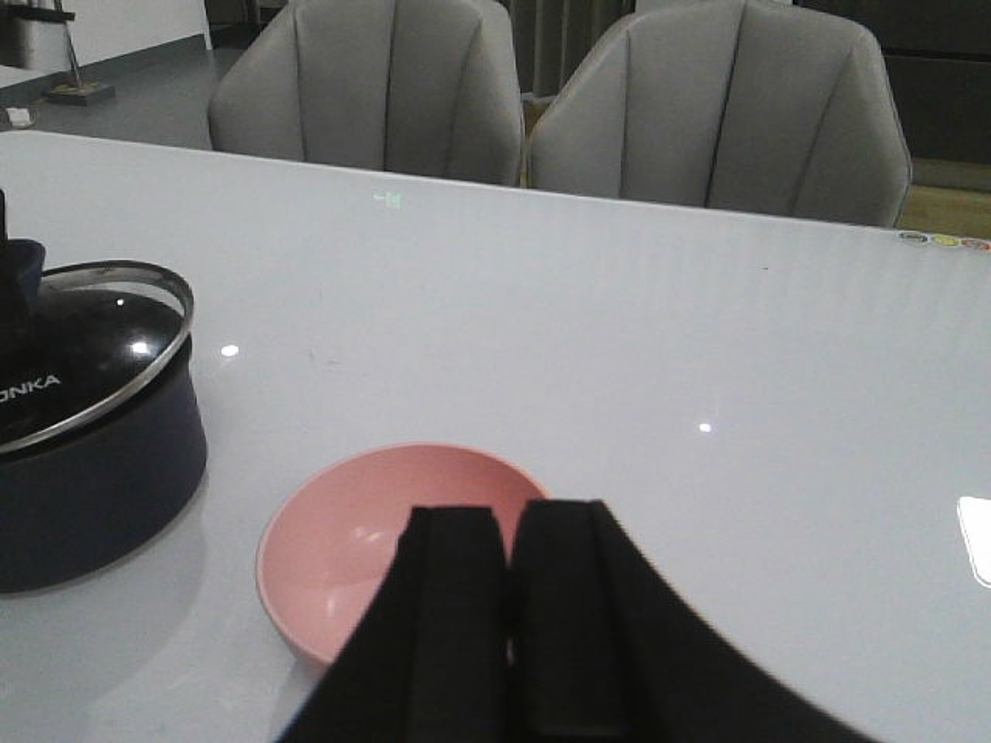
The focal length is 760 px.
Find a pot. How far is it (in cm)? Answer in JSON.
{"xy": [101, 429], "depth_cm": 35.4}
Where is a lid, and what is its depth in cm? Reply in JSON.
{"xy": [64, 364], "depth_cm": 36.8}
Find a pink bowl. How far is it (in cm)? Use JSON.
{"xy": [329, 542], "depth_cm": 37.2}
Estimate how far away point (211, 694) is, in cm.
33.6
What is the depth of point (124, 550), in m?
0.394
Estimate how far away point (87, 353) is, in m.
0.376
